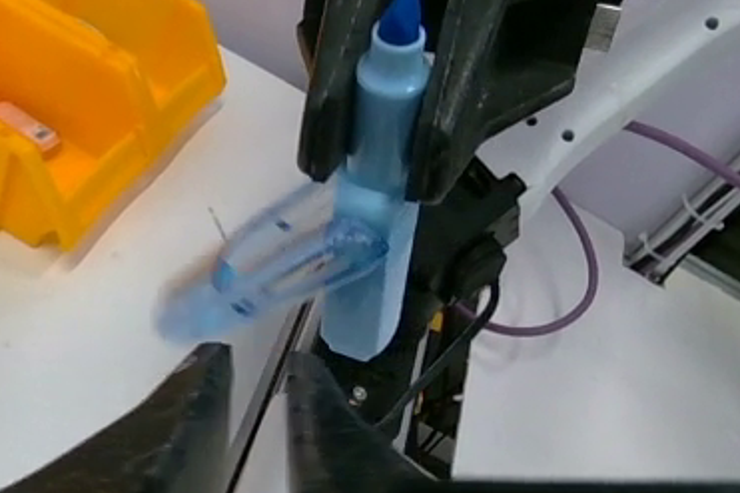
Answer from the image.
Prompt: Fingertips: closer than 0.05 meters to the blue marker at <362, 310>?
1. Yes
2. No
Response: 1

